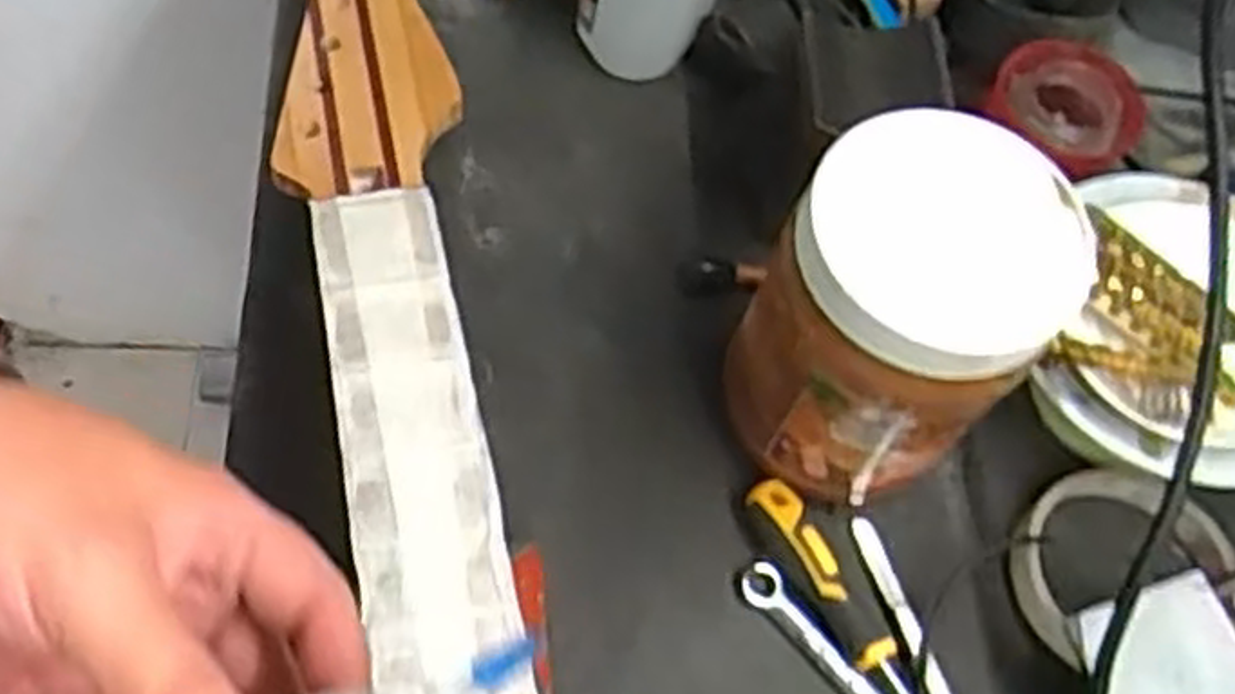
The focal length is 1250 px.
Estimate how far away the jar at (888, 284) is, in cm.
47.3
